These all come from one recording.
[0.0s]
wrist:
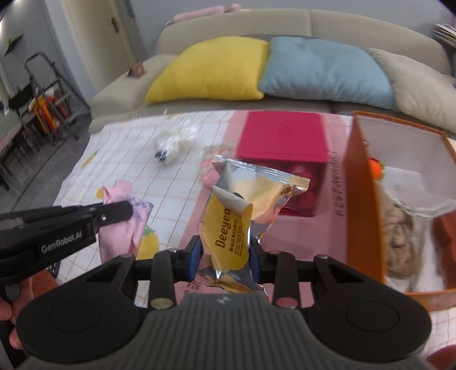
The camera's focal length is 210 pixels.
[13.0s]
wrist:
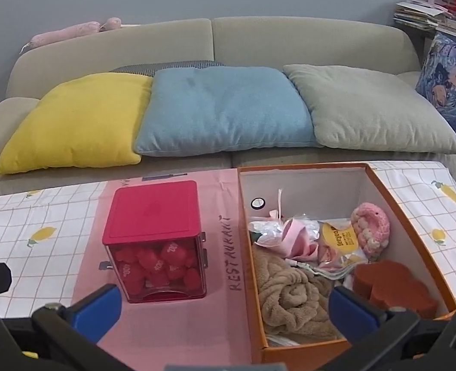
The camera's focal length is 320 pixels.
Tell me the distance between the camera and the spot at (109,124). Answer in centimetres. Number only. 73.2
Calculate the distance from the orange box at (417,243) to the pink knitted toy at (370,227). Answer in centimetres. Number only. 9.4
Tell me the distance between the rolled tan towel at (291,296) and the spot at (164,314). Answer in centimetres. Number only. 18.2
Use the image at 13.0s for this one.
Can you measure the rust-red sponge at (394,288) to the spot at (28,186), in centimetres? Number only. 82.7
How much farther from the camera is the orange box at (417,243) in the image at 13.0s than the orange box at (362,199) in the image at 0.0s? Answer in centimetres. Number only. 11.0
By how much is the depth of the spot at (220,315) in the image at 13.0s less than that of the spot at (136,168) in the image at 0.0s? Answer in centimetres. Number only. 8.6
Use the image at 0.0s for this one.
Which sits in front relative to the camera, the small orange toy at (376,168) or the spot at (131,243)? spot at (131,243)
